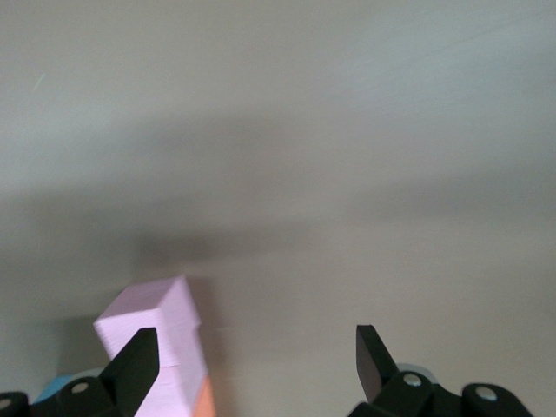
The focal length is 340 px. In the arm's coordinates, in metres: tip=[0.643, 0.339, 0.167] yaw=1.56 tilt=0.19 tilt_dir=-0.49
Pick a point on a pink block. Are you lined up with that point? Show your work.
Pink block: at (161, 304)
Spot straight below the gripper: (282, 223)
Error right in the picture ≈ -0.098 m
Error up in the picture ≈ -0.052 m
Picture right, in the arm's axes = (cos(yaw), sin(yaw)) = (cos(1.56), sin(1.56)) = (0.011, 1.000)
Picture up, in the arm's axes = (-sin(yaw), cos(yaw)) = (-1.000, 0.011)
Move = error right × picture right + error up × picture up = -0.098 × (0.011, 1.000) + (-0.052) × (-1.000, 0.011) = (0.051, -0.099) m
Target = tip + move = (0.643, 0.339) + (0.051, -0.099) = (0.694, 0.240) m
Distance to move = √(0.051² + (-0.099)²) = 0.111 m
Lined up (within 0.02 m)? 0.111 ≥ 0.02, so no
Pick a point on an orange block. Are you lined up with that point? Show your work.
Orange block: at (205, 393)
Spot straight below the gripper: (282, 223)
Error right in the picture ≈ -0.090 m
Error up in the picture ≈ -0.203 m
Picture right, in the arm's axes = (cos(yaw), sin(yaw)) = (cos(1.56), sin(1.56)) = (0.011, 1.000)
Picture up, in the arm's axes = (-sin(yaw), cos(yaw)) = (-1.000, 0.011)
Move = error right × picture right + error up × picture up = -0.090 × (0.011, 1.000) + (-0.203) × (-1.000, 0.011) = (0.202, -0.092) m
Target = tip + move = (0.643, 0.339) + (0.202, -0.092) = (0.845, 0.247) m
Distance to move = √(0.202² + (-0.092)²) = 0.222 m
Lined up (within 0.02 m)? 0.222 ≥ 0.02, so no
